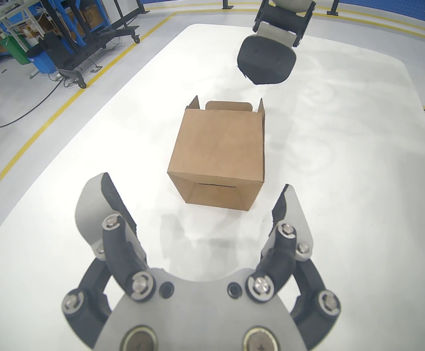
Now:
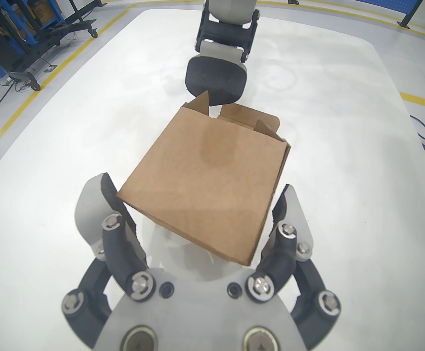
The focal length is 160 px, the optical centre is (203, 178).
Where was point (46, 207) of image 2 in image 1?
hidden
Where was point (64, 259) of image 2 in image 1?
hidden
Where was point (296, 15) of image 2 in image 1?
[335, 27]
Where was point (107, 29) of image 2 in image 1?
[148, 35]
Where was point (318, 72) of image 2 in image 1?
[356, 89]
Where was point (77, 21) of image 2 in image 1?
[122, 26]
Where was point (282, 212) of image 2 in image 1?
on the gripper
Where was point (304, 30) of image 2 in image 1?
[345, 47]
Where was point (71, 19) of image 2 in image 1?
[117, 24]
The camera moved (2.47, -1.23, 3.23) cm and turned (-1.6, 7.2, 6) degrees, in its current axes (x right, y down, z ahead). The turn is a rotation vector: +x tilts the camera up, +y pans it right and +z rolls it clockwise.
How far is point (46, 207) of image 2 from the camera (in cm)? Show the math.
In image 1: hidden, so can't triangulate
Depth: about 17.2 cm
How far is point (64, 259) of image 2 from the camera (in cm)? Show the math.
In image 1: hidden, so can't triangulate
Depth: about 14.8 cm
